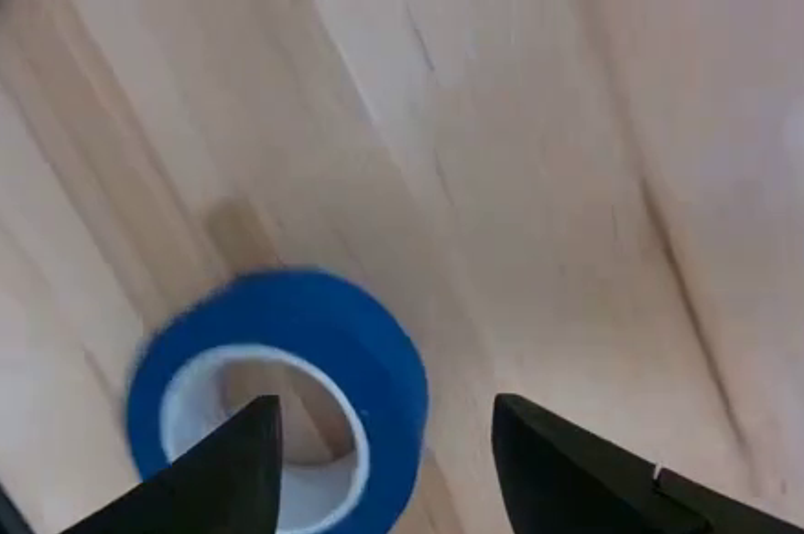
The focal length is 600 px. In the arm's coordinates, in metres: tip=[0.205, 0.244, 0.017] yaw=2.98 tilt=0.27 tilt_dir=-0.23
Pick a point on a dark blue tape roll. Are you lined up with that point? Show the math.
Dark blue tape roll: pixel (279, 419)
Where the gripper would land: (427, 372)
Error right in the picture ~ -0.017 m
Error up in the picture ~ 0.007 m, ignoring height (the point only appears below the landing spot because of the viewpoint)
Picture right, in the arm's axes = (cos(yaw), sin(yaw)) = (cos(2.98), sin(2.98)) = (-0.987, 0.161)
Picture up, in the arm's axes = (-sin(yaw), cos(yaw)) = (-0.161, -0.987)
Move = error right * picture right + error up * picture up = -0.017 * (-0.987, 0.161) + 0.007 * (-0.161, -0.987) = (0.016, -0.010) m
Target = tip + move = (0.205, 0.244) + (0.016, -0.010) = (0.221, 0.234) m
Length of the move = sqrt(0.016**2 + (-0.010)**2) = 0.019 m
Lined up (within 0.02 m)? 0.019 < 0.02, so yes
